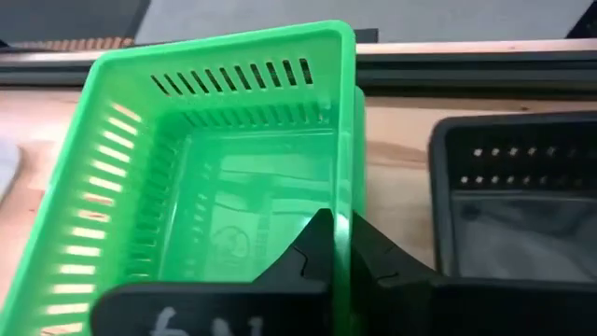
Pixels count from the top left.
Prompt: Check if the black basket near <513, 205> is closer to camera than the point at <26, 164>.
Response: Yep.

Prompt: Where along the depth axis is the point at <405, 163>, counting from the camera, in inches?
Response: Roughly 7.2 inches.

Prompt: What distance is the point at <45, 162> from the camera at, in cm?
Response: Roughly 27.2 centimeters.

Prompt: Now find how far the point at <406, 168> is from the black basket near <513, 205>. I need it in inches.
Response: Roughly 2.3 inches.

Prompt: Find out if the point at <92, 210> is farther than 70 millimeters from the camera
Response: Yep.

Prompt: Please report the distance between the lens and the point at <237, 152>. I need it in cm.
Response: Roughly 17.0 centimeters.

